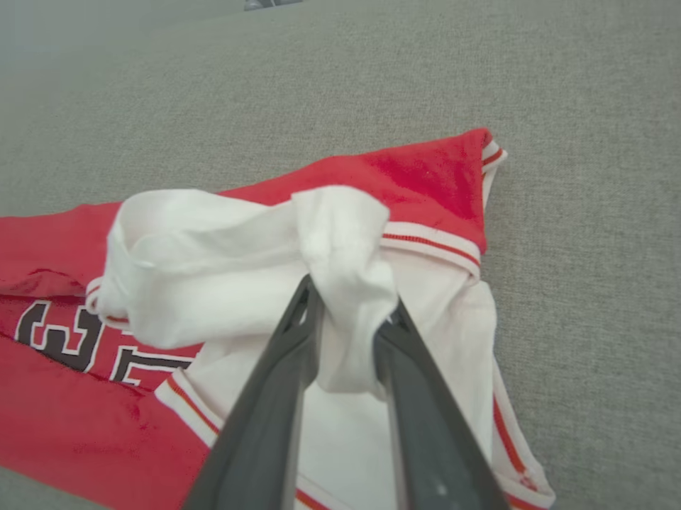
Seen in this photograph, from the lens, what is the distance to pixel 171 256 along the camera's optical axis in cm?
11.7

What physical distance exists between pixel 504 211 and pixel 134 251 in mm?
158

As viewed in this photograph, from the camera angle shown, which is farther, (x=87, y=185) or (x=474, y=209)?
(x=87, y=185)

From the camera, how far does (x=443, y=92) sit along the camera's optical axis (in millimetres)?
211

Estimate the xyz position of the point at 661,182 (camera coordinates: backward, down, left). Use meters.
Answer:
(-0.158, -0.033, -0.146)

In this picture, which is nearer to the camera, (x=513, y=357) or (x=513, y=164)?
(x=513, y=357)

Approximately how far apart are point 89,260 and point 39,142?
0.205 meters

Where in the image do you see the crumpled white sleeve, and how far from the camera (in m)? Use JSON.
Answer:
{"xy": [220, 261], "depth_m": 0.118}

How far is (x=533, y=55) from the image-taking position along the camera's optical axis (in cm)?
20.9

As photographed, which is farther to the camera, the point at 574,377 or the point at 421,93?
the point at 421,93

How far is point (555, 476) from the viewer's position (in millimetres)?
126

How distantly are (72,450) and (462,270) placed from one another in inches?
7.97

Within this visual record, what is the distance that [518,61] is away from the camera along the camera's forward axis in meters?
0.209

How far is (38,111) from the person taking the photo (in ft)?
1.123

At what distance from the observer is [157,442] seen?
0.157m

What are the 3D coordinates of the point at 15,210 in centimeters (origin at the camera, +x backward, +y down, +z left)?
(-27.5, -3.7, 26.8)

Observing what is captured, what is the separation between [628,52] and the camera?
0.640ft
